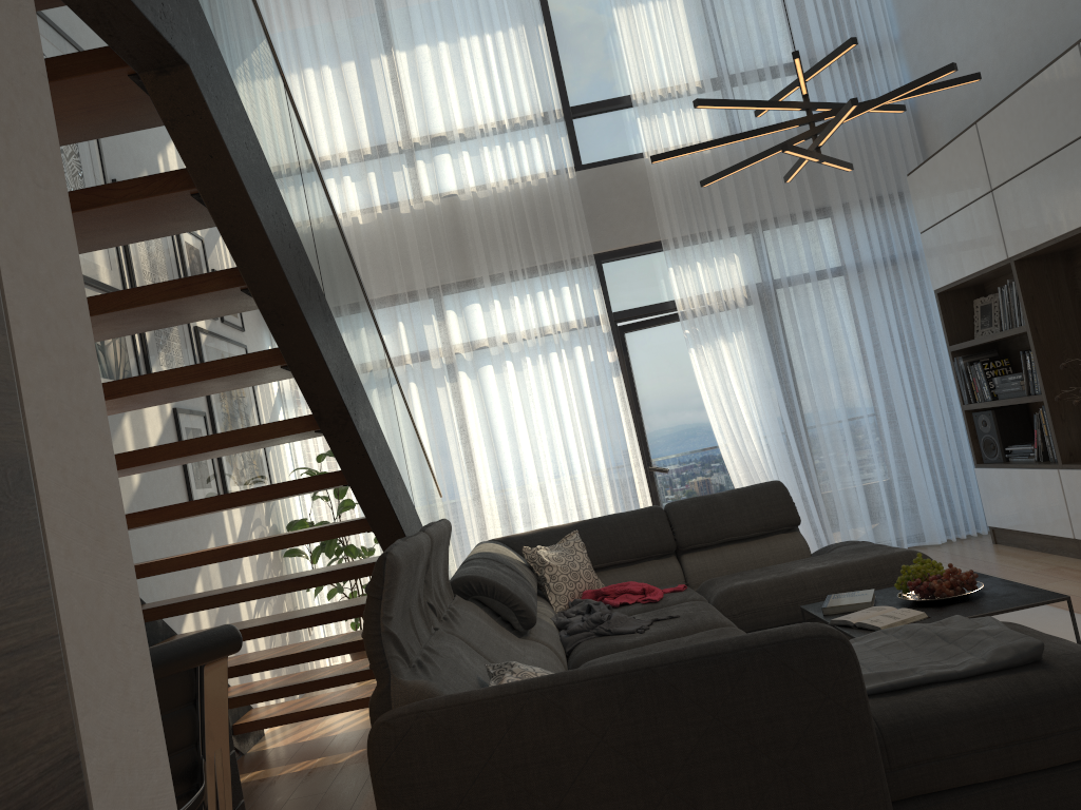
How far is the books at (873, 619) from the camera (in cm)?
322.1
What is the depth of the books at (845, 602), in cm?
354.6
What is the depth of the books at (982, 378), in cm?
594.6
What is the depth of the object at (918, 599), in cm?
338.1
